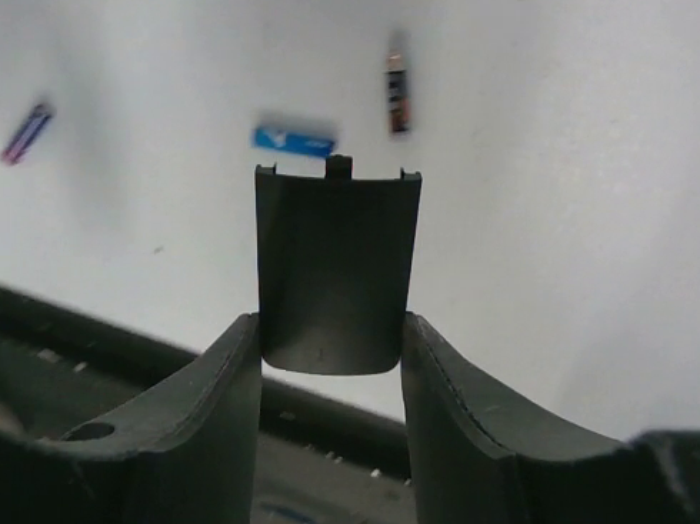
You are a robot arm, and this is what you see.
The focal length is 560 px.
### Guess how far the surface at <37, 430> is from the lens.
408 mm

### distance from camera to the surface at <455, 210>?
285 mm

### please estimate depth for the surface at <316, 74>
275 mm

